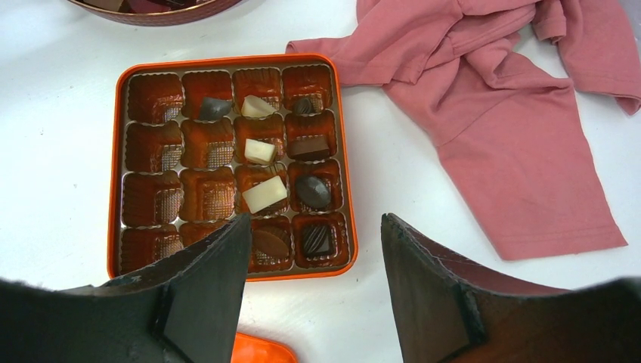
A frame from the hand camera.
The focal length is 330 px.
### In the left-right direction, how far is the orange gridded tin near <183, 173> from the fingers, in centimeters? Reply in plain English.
The sideways correction needed to align the end effector with the orange gridded tin near <183, 173> is 11.0 cm left.

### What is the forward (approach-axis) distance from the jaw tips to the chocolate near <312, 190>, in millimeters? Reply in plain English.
Depth-wise, along the approach, the chocolate near <312, 190> lies in front of the fingers by 91 mm.

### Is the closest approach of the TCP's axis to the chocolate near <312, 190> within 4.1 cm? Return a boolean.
false

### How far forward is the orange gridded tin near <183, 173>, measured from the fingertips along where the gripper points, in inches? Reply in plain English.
Along the gripper's pointing direction, the orange gridded tin near <183, 173> lies ahead of the fingertips by 3.7 in.

